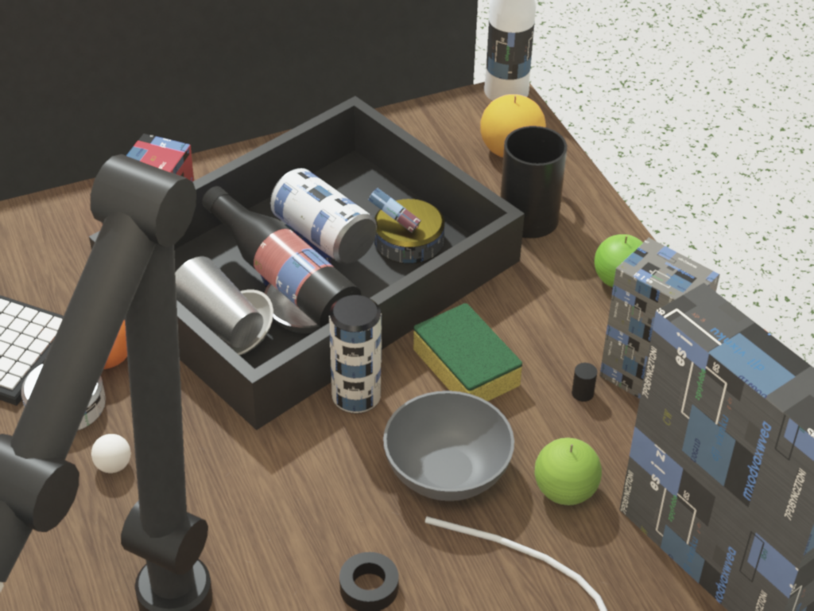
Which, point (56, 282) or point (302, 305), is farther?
point (56, 282)

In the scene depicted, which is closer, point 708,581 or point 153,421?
point 153,421

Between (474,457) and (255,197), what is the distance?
477mm

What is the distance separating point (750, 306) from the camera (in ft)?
9.304

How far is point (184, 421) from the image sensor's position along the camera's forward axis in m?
1.612

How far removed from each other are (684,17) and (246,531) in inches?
92.40

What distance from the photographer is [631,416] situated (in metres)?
1.625

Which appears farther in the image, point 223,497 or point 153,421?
point 223,497

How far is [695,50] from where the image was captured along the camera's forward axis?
3.424 metres

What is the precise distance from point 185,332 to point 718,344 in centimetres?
60.2

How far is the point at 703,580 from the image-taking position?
57.52 inches

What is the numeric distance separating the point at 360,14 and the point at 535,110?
1.148 ft

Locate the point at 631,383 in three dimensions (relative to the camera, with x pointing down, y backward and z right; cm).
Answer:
(8.5, -163.7, 24.5)

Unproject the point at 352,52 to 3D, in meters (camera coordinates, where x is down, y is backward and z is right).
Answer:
(-0.361, -2.143, -0.078)

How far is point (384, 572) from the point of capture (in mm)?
1456

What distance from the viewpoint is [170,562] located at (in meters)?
1.345

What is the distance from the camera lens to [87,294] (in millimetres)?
1104
